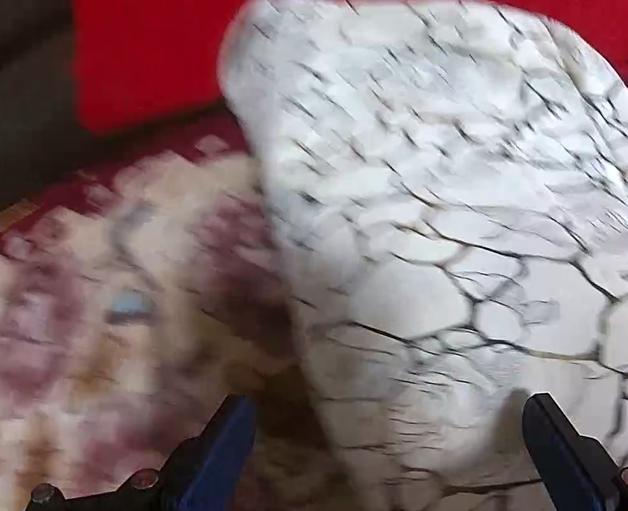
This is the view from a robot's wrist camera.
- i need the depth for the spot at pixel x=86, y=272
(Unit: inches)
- Approx. 9.5 inches
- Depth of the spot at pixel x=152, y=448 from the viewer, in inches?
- Approx. 6.6 inches
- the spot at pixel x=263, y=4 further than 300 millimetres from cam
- No
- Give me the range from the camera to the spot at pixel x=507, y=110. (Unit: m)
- Approx. 0.171 metres
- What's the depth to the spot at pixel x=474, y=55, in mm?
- Approx. 178 millimetres
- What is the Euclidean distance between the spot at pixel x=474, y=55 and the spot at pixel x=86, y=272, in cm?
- Approx. 27.8 centimetres
